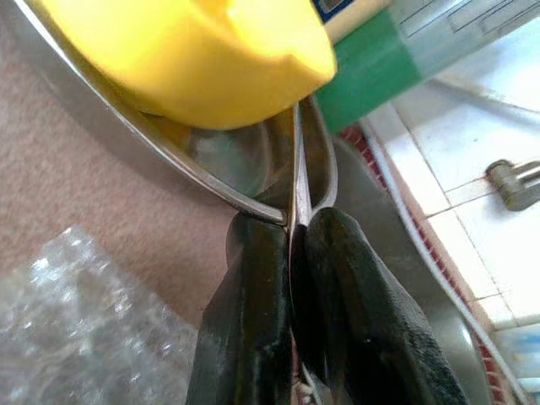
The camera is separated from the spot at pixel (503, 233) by 489 mm.
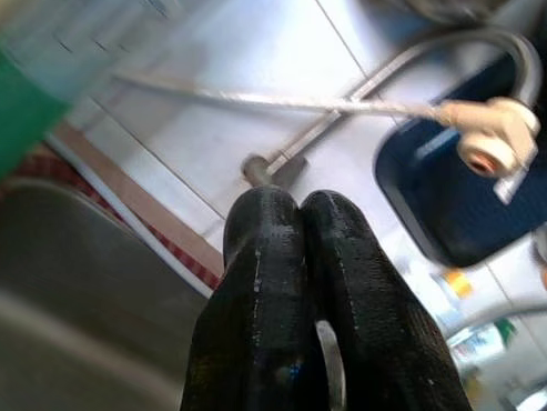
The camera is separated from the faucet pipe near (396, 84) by 507 mm.
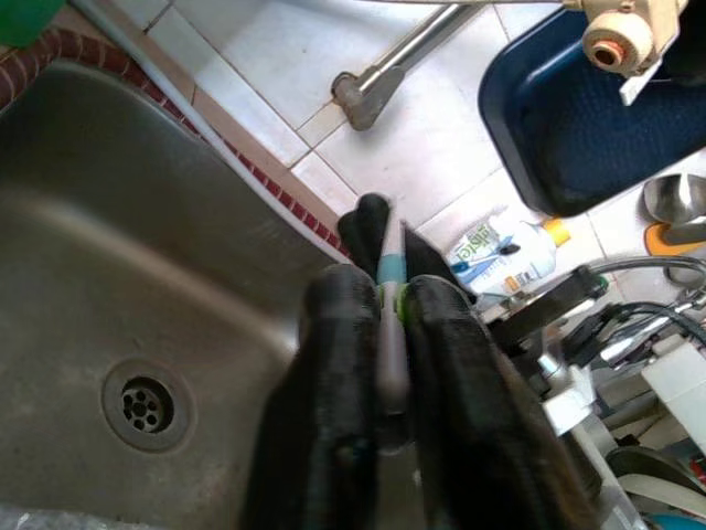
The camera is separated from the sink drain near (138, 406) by 373 mm.
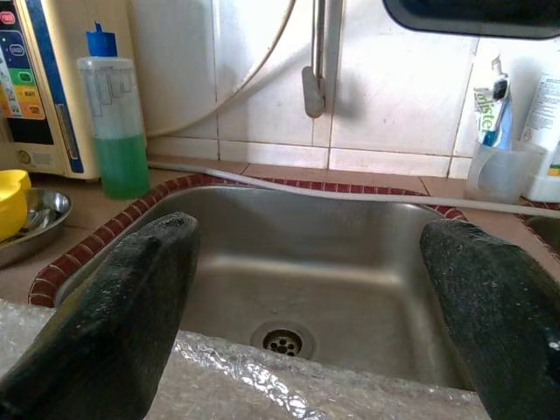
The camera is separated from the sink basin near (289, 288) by 547 mm.
